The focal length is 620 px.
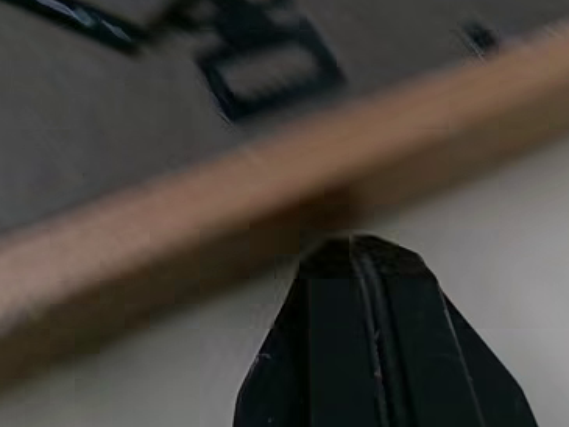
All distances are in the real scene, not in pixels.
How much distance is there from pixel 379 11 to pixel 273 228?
4.2cm

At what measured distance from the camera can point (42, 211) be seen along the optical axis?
8.3 centimetres

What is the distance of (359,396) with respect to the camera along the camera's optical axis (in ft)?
0.202

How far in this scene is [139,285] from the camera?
0.280 ft

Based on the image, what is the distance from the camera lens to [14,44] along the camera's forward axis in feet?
0.326

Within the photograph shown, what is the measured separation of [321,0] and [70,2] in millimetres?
42

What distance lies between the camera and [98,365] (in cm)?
9.5

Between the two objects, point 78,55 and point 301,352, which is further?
point 78,55

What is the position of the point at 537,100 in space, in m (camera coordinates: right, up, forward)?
(0.040, 0.018, 0.097)

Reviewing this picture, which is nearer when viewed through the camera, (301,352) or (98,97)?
(301,352)

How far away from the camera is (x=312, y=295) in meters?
0.073

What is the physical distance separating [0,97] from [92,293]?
3.6 cm

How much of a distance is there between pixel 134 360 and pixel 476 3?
81mm

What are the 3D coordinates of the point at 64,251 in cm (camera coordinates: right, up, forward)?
(-2.8, -0.5, 8.0)

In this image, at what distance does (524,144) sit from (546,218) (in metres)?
0.014

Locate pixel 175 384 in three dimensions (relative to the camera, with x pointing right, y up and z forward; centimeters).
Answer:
(-1.7, -2.6, 9.4)

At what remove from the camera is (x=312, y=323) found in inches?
2.71

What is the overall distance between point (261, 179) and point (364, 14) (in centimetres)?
3.7

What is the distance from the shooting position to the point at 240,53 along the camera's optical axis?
99mm

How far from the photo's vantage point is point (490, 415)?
6.2cm
